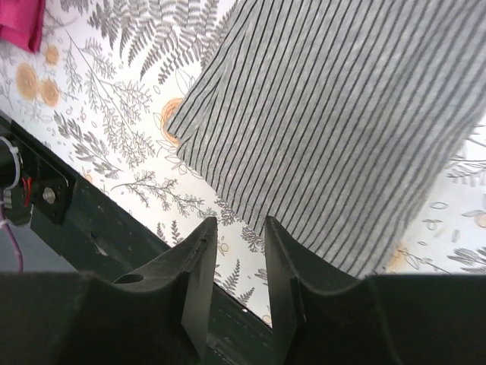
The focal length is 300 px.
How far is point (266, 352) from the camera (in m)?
0.27
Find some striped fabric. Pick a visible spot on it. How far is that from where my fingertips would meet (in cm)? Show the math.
Where the fingertips would meet: pixel (240, 224), depth ≈ 14.9 cm
Striped fabric: pixel (323, 121), depth ≈ 20.7 cm
Ahead = object depth - fingertip depth = 20.7 - 14.9 = 5.8 cm
Right of the fingertips ≈ 5.7 cm
Down from the fingertips ≈ -6.4 cm
Distance = sqrt(ahead^2 + right^2 + down^2) = sqrt(5.8^2 + 5.7^2 + (-6.4)^2) = 10.3 cm
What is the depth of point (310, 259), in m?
0.09
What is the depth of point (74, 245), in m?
0.36
